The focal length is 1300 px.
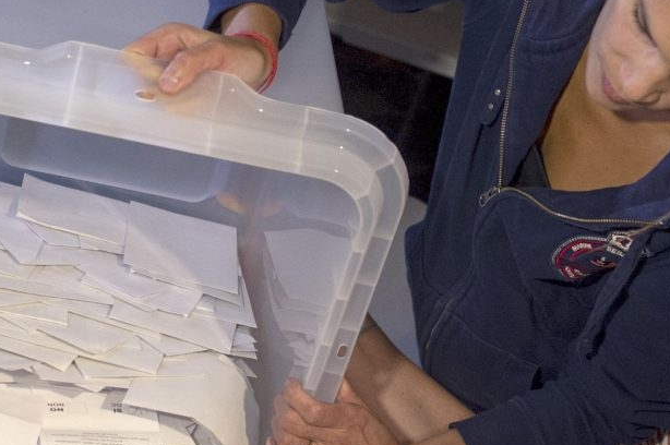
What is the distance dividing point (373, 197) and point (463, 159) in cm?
40

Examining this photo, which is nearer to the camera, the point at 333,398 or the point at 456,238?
the point at 333,398

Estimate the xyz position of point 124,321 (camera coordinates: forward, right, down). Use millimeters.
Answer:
(1284, -203, 96)

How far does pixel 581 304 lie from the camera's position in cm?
150

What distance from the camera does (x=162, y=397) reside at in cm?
127

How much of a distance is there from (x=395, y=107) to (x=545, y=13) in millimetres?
1859

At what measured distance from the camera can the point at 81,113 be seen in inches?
42.7

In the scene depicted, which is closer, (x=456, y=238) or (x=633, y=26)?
(x=633, y=26)

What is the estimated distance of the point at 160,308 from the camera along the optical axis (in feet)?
4.25

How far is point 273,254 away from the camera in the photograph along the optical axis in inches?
56.5

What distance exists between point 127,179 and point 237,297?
0.67 ft

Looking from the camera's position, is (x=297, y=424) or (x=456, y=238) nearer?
(x=297, y=424)

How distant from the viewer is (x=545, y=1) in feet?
4.60

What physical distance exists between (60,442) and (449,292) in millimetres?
541

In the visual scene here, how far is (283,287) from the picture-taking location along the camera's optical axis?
1417mm

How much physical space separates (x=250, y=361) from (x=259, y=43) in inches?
14.0

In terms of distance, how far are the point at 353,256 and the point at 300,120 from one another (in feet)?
0.47

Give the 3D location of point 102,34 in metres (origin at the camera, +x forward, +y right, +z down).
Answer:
(1.36, -0.24, -0.19)

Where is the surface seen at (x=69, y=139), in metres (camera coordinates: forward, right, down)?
(1.43, -0.28, -0.09)

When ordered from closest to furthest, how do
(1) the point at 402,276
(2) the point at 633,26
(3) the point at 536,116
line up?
1. (2) the point at 633,26
2. (3) the point at 536,116
3. (1) the point at 402,276

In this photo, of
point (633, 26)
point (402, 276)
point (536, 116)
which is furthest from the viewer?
point (402, 276)

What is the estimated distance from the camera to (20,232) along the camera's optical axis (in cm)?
128

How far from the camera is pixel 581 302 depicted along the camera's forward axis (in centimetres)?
149
